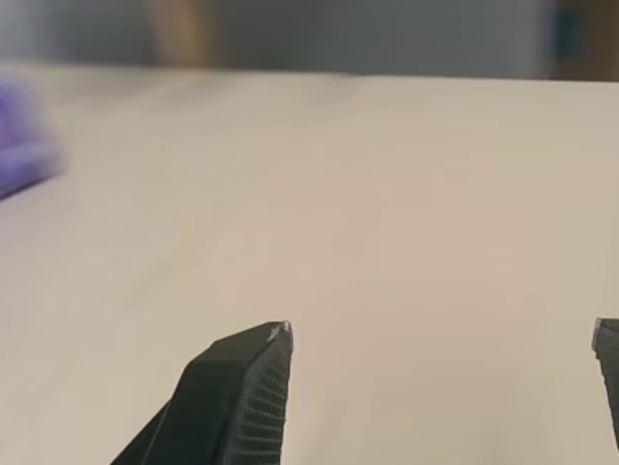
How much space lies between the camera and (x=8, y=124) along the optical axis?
1.372 ft

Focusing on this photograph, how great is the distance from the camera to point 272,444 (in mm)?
85

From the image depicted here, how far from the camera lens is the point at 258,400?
8.0 centimetres

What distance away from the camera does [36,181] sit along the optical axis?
16.62 inches

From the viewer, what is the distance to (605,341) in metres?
0.094

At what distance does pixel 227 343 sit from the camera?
8.9cm
